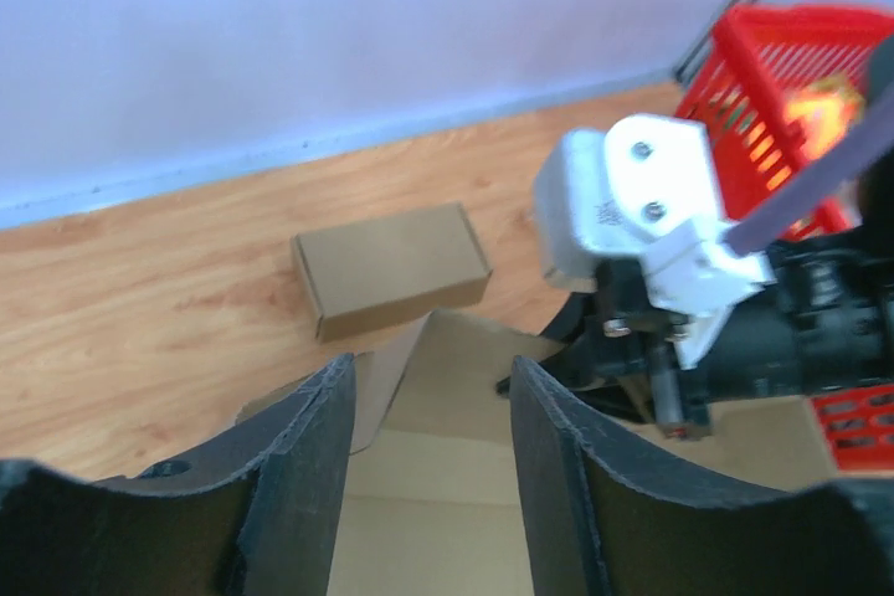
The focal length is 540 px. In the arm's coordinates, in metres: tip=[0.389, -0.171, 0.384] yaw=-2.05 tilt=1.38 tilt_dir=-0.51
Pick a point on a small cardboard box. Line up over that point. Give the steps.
Small cardboard box: at (389, 267)
Going straight down, the gripper lands at: (352, 515)
Offset right in the picture: about 0.014 m
Offset up in the picture: about 0.221 m
Picture right, in the arm's axes = (cos(yaw), sin(yaw)) = (cos(-2.05), sin(-2.05)) = (-0.461, -0.887)
Picture up, in the arm's axes = (-sin(yaw), cos(yaw)) = (0.887, -0.461)
Move = offset right * picture right + offset up * picture up = 0.014 * (-0.461, -0.887) + 0.221 * (0.887, -0.461) = (0.190, -0.114) m
Target = tip + move = (0.389, -0.171) + (0.190, -0.114) = (0.579, -0.285) m
Distance to move = sqrt(0.190^2 + (-0.114)^2) = 0.222 m
Lined up before moving (within 0.02 m)? 0.222 >= 0.02, so no
